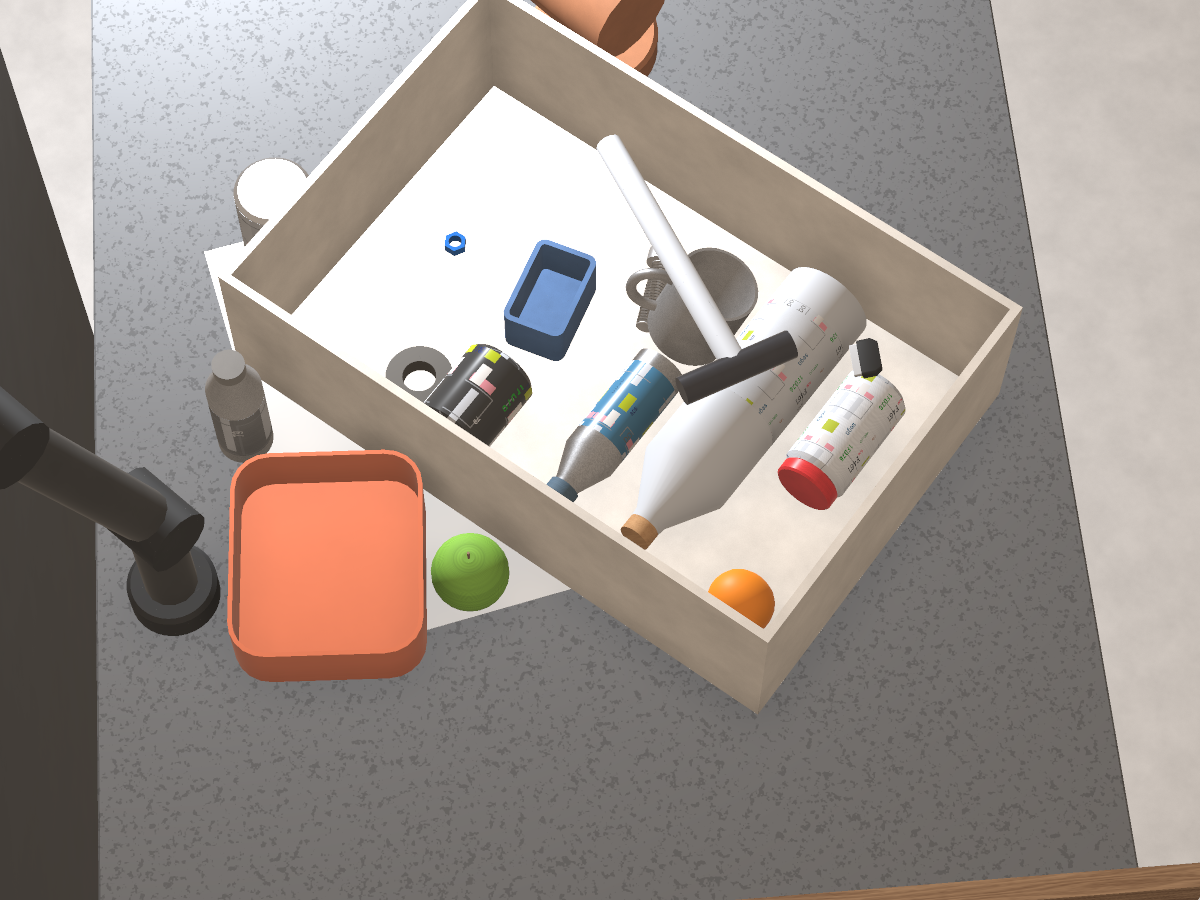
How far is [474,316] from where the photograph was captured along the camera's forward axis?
278.9 cm

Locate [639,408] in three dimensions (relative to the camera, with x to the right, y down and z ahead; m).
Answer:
(0.036, -0.038, 2.692)

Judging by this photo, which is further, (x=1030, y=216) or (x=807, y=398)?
(x=1030, y=216)

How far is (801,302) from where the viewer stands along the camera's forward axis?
2.695m

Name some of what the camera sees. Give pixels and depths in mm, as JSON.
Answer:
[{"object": "bin", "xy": [327, 566], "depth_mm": 2675}, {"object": "bottle", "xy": [616, 423], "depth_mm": 2682}]

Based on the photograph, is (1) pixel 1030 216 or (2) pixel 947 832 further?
(1) pixel 1030 216

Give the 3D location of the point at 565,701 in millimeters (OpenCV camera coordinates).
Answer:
(-31, 226, 2621)

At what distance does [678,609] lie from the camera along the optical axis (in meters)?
2.535

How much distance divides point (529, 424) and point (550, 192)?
0.833 feet

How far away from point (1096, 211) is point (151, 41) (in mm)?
1516

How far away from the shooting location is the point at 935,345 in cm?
274.4

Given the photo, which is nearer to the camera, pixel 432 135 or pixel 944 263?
pixel 944 263

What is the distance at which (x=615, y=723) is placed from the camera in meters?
2.612

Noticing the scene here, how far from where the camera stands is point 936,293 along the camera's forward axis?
266.6 cm

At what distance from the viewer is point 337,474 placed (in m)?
2.697

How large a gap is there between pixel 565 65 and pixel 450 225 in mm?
194

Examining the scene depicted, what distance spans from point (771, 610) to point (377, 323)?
1.587ft

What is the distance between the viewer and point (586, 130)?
9.357 feet
